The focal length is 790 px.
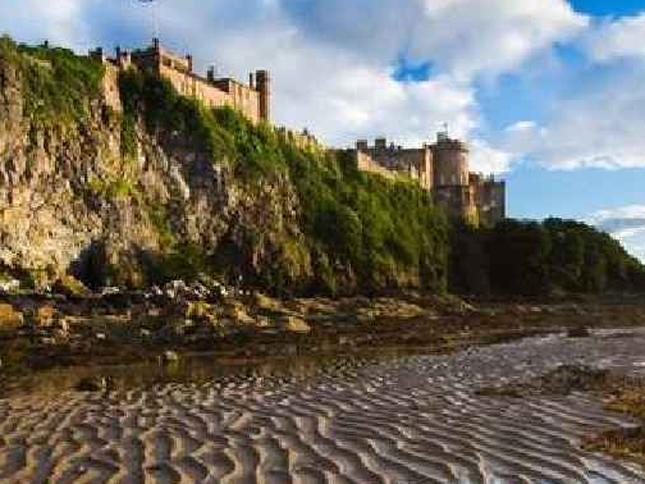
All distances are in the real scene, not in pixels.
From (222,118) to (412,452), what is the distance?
194 feet

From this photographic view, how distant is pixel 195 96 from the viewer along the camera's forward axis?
6274 cm

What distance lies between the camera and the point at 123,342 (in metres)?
25.1

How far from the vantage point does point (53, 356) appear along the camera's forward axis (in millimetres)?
21411

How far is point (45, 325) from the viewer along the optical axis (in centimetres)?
2705

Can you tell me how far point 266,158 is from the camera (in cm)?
6695

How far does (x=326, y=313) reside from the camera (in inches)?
1647

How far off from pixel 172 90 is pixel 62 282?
23.9 metres

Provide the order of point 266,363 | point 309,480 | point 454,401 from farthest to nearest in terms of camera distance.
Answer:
1. point 266,363
2. point 454,401
3. point 309,480

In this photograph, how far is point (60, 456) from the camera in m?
7.96

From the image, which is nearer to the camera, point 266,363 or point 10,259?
point 266,363

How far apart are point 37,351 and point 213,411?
513 inches

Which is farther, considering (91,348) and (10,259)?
(10,259)

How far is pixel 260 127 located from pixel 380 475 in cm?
6385

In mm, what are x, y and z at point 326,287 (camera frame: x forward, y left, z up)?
(63122, -367, -3625)

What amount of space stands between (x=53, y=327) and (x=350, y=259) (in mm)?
42338

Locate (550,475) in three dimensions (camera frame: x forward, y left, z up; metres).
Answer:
(6.84, -2.00, -2.04)

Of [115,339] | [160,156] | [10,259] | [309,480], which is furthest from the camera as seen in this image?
[160,156]

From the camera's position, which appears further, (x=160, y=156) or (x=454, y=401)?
(x=160, y=156)

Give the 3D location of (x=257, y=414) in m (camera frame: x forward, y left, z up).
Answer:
(10.83, 0.88, -2.35)

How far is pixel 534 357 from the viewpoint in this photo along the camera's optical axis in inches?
769

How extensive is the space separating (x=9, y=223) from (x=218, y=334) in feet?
71.9

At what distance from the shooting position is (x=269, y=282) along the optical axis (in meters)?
58.9
